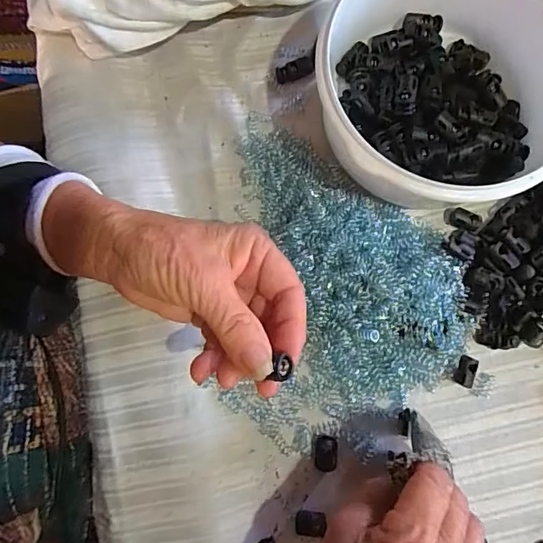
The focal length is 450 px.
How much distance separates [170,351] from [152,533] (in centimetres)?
11.2

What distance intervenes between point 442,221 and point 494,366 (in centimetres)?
10.6

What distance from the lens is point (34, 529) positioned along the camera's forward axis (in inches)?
12.03

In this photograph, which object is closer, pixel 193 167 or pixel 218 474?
pixel 218 474

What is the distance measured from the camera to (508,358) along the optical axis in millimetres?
310

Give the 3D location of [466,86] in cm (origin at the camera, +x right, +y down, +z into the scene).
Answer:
(13.5, -12.9, 30.6)

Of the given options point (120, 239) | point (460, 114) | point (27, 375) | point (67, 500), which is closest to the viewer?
point (120, 239)

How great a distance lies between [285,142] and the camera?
321 millimetres

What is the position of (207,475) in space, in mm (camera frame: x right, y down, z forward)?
(-41, 129, 293)

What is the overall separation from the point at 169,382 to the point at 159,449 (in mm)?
42

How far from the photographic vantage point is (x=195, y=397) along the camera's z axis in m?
0.301

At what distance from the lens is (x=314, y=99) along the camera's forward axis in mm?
328

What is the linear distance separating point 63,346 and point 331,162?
26.1 cm

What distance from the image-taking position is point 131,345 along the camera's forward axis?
305 millimetres

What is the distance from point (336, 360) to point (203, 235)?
12.8cm

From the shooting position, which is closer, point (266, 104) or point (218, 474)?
point (218, 474)

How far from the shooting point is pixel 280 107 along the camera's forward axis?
331 millimetres

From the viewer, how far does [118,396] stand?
0.301 meters

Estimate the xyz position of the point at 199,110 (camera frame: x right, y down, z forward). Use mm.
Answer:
(-54, -120, 332)

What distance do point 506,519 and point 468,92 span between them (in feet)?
0.939

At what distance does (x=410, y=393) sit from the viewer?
0.304 metres

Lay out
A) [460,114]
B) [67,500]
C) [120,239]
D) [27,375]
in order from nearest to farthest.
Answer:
[120,239] → [460,114] → [27,375] → [67,500]

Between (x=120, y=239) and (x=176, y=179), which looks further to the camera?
(x=176, y=179)
